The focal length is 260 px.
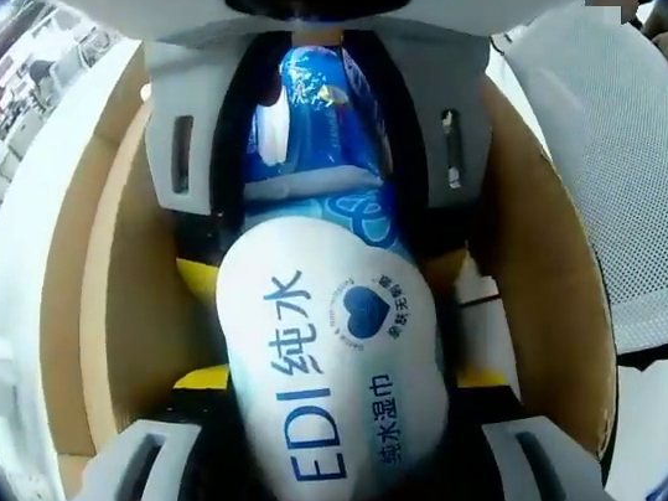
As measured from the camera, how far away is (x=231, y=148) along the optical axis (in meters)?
0.073

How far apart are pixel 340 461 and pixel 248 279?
0.233 ft

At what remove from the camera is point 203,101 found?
0.056 m

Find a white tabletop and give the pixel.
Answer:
[46,202]

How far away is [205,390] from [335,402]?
1.80 inches

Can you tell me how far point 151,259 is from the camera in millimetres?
82

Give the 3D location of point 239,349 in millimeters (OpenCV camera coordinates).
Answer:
(-33, 35, 84)

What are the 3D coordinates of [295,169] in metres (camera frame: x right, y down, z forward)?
(-0.017, -0.036, 0.111)

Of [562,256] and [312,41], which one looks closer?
[562,256]

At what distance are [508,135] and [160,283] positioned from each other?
6.09 inches

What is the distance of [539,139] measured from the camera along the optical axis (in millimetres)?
189

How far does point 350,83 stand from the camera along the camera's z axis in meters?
0.131

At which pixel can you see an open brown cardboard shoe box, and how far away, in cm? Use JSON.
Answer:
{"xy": [114, 301], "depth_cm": 5.9}

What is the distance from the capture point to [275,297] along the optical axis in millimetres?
86

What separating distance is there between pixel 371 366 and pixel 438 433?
0.117 ft

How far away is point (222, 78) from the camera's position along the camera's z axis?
0.171 ft

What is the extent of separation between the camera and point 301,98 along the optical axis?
11.7 cm

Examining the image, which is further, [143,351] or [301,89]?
[301,89]

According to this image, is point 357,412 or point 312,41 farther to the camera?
point 312,41
